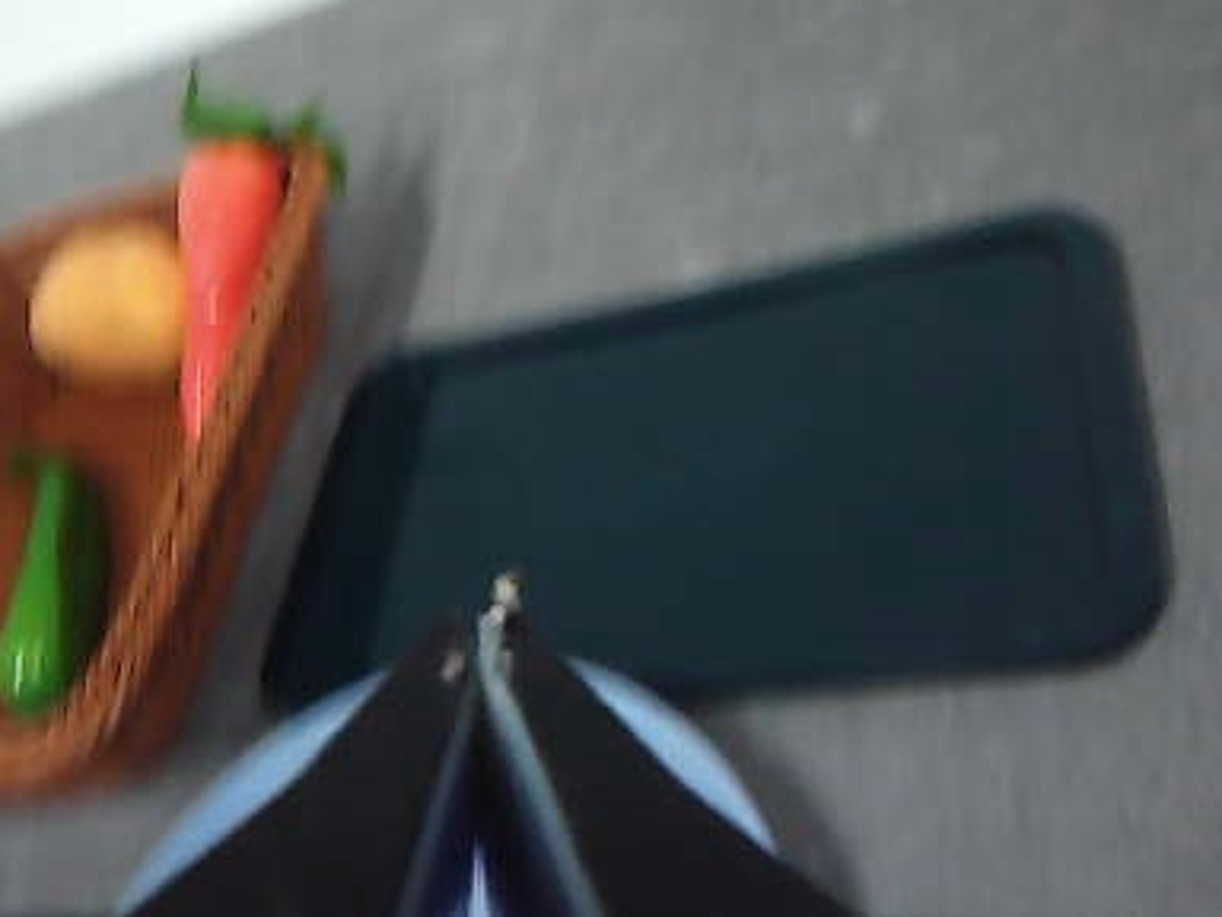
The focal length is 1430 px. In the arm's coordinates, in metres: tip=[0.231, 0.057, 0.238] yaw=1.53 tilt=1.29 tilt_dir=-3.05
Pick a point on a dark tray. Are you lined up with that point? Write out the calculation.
Dark tray: at (743, 460)
Where the gripper would land if lowered straight down: below the image
Offset right in the image ≈ -0.005 m
Offset up in the image ≈ 0.236 m
Image right, in the arm's axes = (cos(yaw), sin(yaw)) = (cos(1.53), sin(1.53)) = (0.041, 0.999)
Image up, in the arm's axes = (-sin(yaw), cos(yaw)) = (-0.999, 0.041)
Move = offset right × image right + offset up × image up = -0.005 × (0.041, 0.999) + 0.236 × (-0.999, 0.041) = (-0.236, 0.005) m
New position = tip + move = (0.231, 0.057) + (-0.236, 0.005) = (-0.005, 0.062) m
Length of the move = √((-0.236)² + 0.005²) = 0.236 m
Lined up (within 0.02 m)? 0.236 ≥ 0.02, so no
